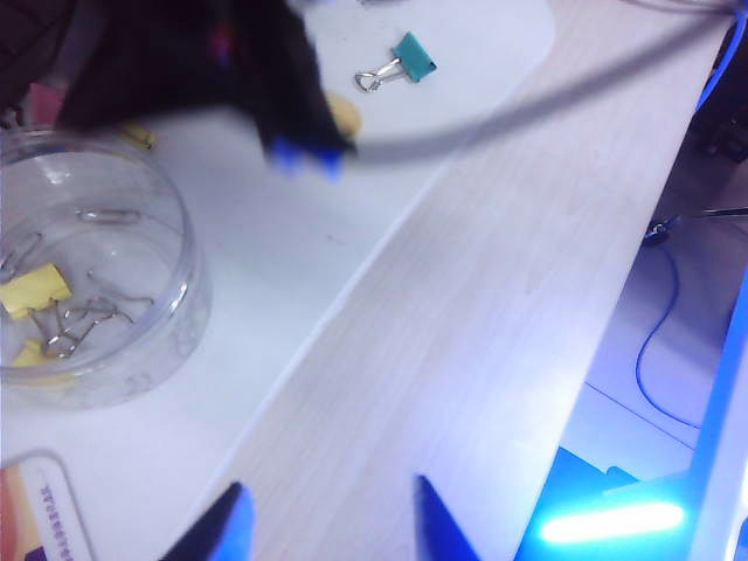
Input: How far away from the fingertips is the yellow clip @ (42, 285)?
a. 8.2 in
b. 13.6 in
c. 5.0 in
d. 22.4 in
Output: a. 8.2 in
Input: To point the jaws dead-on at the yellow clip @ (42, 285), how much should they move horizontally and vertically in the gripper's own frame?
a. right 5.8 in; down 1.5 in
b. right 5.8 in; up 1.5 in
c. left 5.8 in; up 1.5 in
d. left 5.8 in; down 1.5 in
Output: d. left 5.8 in; down 1.5 in
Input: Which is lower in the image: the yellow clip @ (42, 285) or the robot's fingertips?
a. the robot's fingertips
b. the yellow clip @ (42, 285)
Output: a. the robot's fingertips
